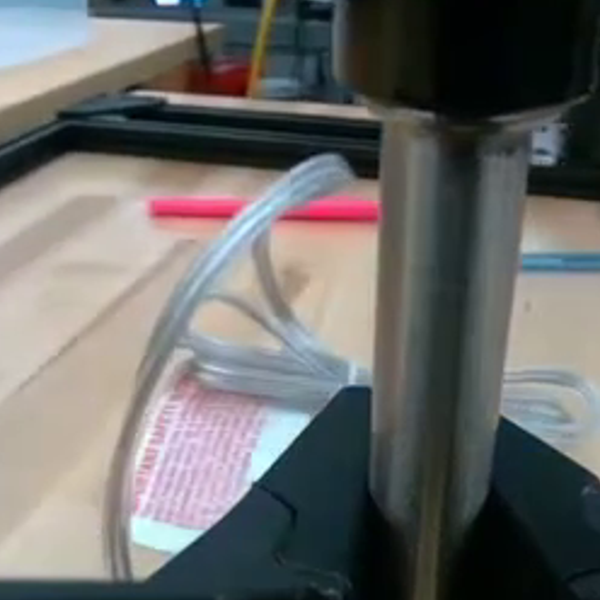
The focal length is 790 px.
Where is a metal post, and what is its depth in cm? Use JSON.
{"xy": [456, 168], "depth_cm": 6.0}
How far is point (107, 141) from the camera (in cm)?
50.2
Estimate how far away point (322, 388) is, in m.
0.261
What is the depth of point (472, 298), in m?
0.064
